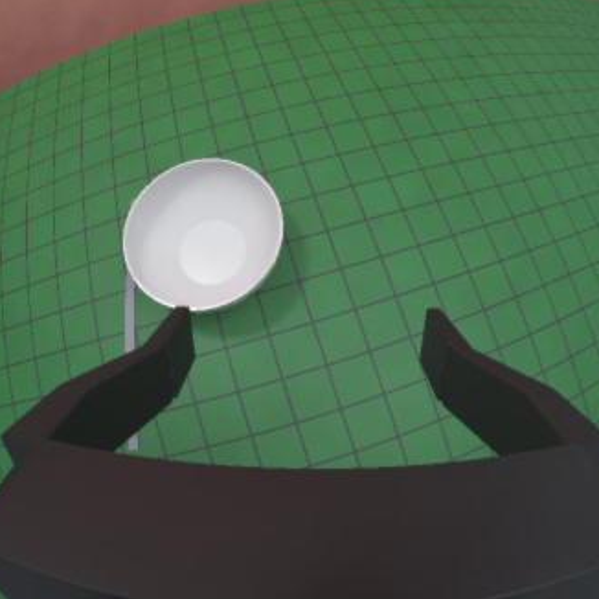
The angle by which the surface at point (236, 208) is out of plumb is 52 degrees.
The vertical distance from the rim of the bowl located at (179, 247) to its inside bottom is 5.6 cm.
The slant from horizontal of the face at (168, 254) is 35 degrees.
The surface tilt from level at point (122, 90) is 0 degrees.
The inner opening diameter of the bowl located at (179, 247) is 14.4 cm.
